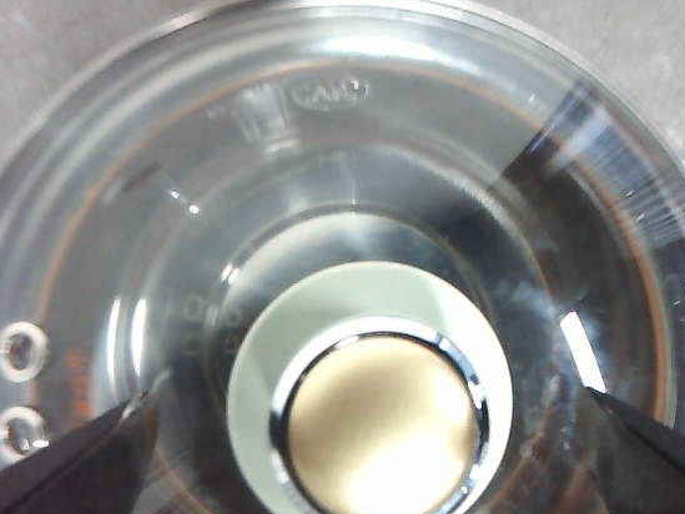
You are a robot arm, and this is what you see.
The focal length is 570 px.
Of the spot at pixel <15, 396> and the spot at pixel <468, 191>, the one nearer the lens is the spot at pixel <15, 396>.
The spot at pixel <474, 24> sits 6.8 inches from the camera.
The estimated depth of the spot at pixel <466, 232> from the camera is 10.4 inches.
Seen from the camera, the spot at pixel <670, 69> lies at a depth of 12.4 inches.
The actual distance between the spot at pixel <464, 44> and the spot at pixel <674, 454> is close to 5.3 inches.
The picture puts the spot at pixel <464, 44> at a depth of 7.0 inches.
